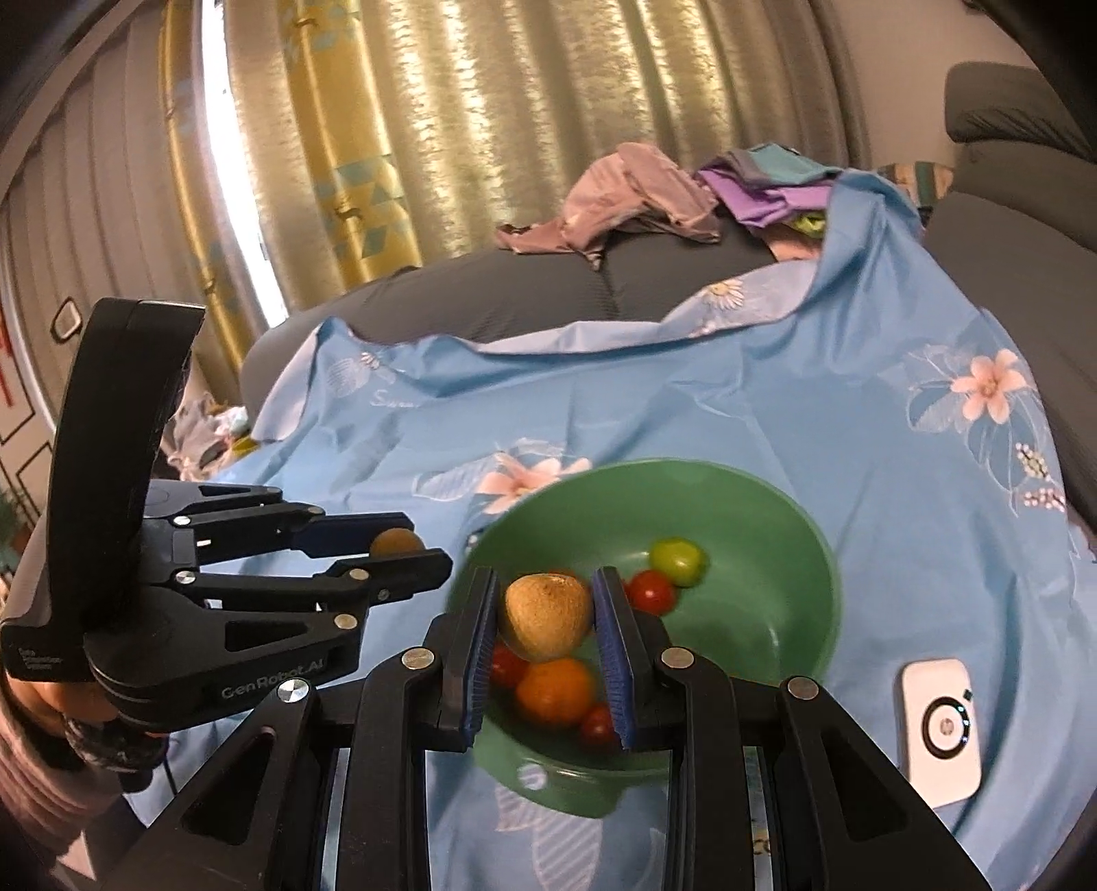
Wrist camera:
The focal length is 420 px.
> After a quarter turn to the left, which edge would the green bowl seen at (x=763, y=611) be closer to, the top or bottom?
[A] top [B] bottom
[A] top
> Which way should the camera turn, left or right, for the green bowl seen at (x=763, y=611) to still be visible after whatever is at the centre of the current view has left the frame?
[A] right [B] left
[A] right
